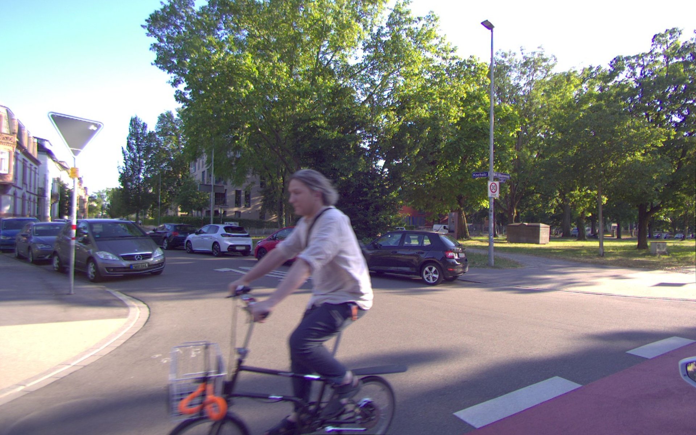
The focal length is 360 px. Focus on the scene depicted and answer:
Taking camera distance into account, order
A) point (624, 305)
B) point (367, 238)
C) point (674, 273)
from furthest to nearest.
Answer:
point (674, 273), point (624, 305), point (367, 238)

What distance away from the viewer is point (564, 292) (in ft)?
28.4

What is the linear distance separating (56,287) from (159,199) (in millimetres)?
65922

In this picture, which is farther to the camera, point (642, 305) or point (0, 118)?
point (0, 118)

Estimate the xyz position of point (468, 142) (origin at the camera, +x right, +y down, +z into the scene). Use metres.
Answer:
(7.87, -4.96, 23.76)

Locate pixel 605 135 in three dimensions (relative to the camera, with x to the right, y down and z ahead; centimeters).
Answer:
(1089, -348, 1528)

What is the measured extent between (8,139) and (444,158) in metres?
41.8

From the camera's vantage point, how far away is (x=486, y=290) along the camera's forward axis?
848cm

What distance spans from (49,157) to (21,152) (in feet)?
85.5

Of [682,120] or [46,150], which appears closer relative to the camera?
[682,120]

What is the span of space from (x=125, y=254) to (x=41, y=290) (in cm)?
248

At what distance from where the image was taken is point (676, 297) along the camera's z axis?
8478mm

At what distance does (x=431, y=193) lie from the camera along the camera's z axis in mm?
30031

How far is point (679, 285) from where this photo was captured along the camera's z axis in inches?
391

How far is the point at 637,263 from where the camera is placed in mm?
14309

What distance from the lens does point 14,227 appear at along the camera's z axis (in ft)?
55.5

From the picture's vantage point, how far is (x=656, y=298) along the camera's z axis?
27.0ft

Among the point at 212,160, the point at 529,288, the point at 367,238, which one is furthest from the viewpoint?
the point at 212,160

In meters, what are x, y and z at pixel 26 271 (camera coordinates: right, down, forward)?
(-8.36, 1.28, 9.20)

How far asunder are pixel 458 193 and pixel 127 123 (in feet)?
131

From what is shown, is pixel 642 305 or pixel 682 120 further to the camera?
pixel 682 120

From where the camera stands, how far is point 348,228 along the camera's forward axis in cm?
243

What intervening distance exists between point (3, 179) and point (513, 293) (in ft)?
153
